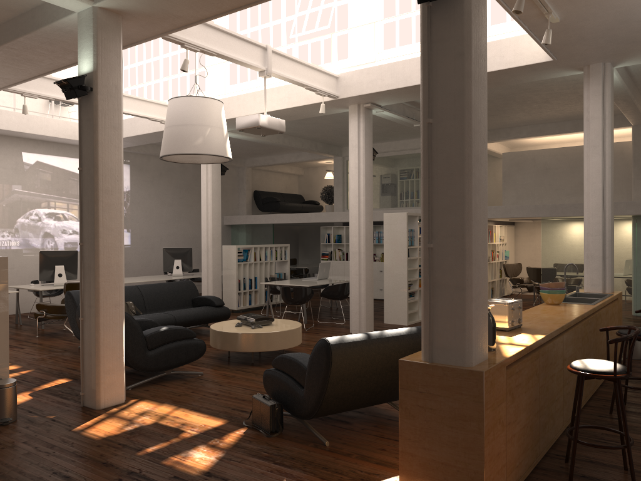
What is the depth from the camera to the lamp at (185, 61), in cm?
829.3
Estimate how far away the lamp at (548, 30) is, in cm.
715.3
